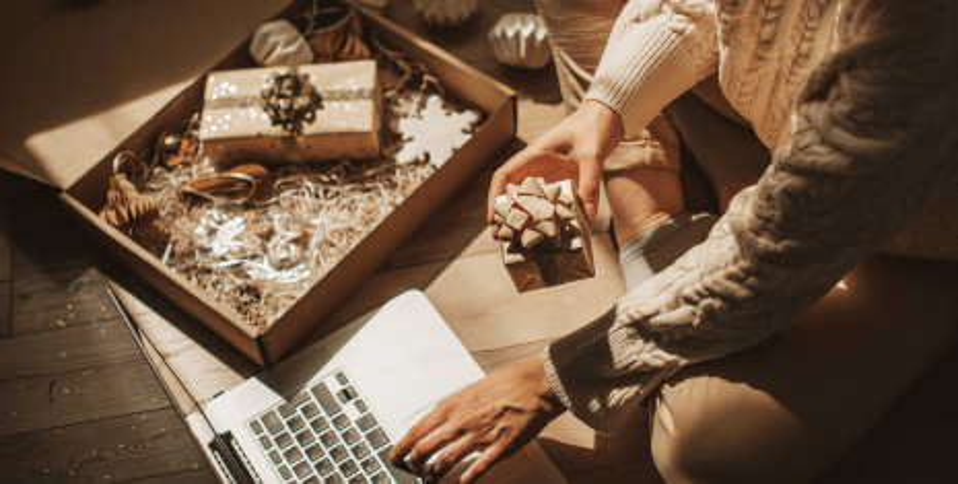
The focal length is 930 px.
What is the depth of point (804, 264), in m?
0.590
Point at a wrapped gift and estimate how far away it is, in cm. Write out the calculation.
Pixel: (293, 114)
Edges: (202, 120), (380, 108)
Size in the image = √((380 - 202)² + (120 - 108)²) = 178 px
True size ≈ 17.5 cm
Distance from the camera = focal length · true size / size in the image = 930 · 17.5 / 178 = 91.4 cm
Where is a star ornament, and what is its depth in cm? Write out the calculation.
Pixel: (433, 132)
Edges: (396, 153), (476, 114)
Size in the image = √((476 - 396)² + (153 - 114)²) = 89 px
True size ≈ 9.2 cm
Distance from the camera = focal length · true size / size in the image = 930 · 9.2 / 89 = 96.1 cm
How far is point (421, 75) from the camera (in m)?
0.997
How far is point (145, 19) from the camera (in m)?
1.040
